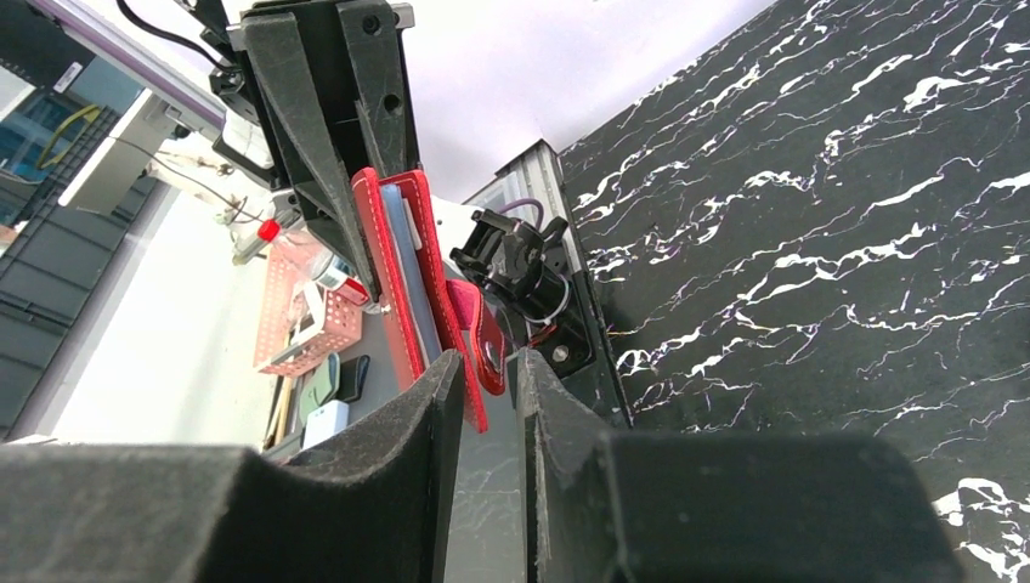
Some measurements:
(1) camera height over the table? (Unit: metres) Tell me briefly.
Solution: It's 0.429 meters up.
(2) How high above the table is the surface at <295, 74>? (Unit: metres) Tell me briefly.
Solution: Its height is 0.392 meters.
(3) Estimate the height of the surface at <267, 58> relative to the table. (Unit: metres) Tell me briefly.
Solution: Its height is 0.403 meters.
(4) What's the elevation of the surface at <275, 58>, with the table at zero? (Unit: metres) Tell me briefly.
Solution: Its height is 0.401 meters.
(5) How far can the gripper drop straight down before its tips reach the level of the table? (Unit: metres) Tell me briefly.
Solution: I'd estimate 0.331 meters.
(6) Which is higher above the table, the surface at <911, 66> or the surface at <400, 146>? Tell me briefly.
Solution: It's the surface at <400, 146>.
